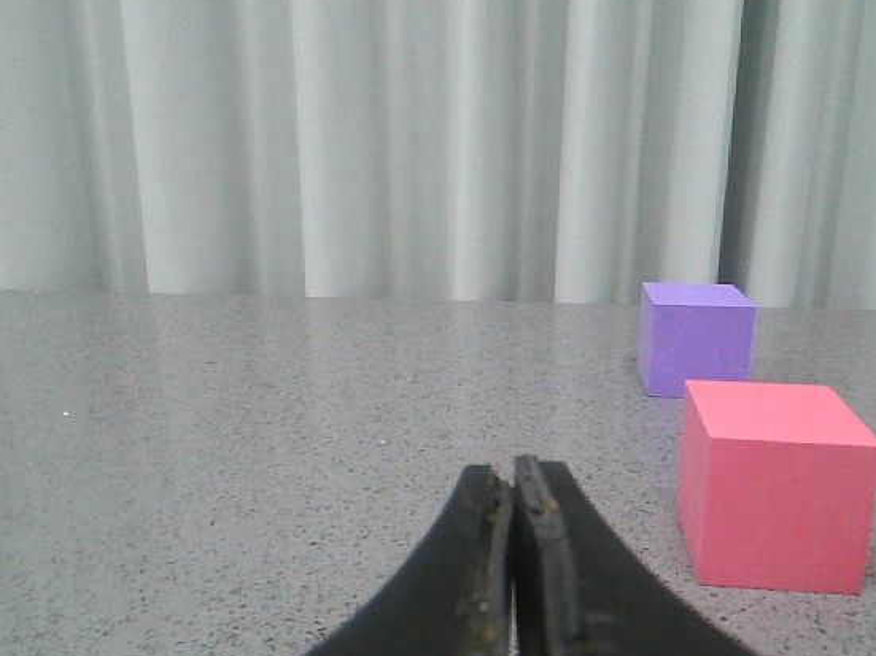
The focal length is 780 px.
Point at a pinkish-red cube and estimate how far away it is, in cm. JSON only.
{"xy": [779, 461], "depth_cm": 27.7}
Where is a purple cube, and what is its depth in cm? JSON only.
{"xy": [697, 326], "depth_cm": 47.0}
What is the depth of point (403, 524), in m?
0.332
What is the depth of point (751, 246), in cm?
71.0
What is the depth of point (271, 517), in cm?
33.7
